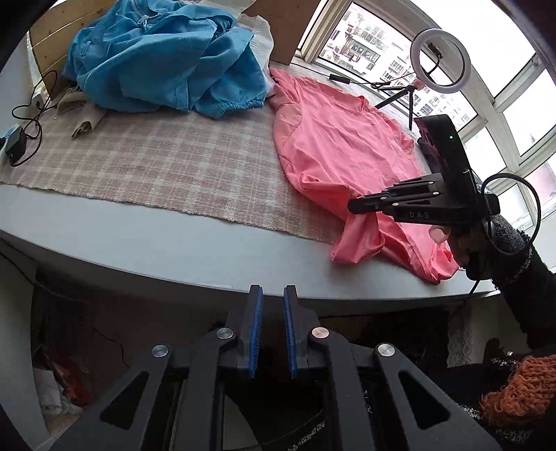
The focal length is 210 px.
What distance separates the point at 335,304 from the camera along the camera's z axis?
0.23m

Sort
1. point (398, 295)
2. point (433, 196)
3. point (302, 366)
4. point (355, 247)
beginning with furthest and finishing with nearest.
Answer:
point (398, 295) → point (355, 247) → point (433, 196) → point (302, 366)

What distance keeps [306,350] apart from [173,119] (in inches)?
12.28

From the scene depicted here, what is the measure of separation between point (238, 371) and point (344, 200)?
20.8 cm

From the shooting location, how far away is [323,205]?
0.826 ft

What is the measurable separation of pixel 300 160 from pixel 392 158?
0.820ft

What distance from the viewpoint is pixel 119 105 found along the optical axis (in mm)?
205

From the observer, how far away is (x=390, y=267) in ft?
0.90

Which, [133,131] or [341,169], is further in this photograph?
[341,169]

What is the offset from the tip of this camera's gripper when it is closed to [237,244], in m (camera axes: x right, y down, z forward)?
(-0.039, -0.022, 0.082)

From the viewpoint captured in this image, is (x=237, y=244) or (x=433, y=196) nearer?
(x=433, y=196)

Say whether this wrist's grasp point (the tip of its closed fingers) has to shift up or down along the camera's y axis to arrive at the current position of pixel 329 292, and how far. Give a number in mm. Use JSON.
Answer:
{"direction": "down", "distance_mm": 33}

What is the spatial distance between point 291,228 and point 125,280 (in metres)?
0.19

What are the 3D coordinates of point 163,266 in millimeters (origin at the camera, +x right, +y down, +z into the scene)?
(-104, 31, 178)

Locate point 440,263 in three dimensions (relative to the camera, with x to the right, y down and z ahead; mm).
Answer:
(294, 56, 298)

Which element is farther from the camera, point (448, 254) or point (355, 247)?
point (448, 254)

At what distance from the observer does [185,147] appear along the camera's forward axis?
0.774ft

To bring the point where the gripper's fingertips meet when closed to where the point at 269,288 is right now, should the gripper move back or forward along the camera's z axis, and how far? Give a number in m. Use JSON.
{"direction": "forward", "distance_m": 0.076}

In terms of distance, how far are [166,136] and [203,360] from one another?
26.9 centimetres

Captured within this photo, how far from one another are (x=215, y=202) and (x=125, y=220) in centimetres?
10.0

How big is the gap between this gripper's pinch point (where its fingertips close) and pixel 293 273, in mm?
93

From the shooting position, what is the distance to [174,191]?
0.21 meters

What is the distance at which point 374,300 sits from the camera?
0.24 m

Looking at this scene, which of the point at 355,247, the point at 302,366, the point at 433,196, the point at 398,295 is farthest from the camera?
the point at 398,295

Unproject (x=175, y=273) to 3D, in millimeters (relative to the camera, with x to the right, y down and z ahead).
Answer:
(-92, 38, 180)

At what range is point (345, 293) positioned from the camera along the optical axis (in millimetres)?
233

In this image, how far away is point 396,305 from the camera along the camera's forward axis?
26.7cm
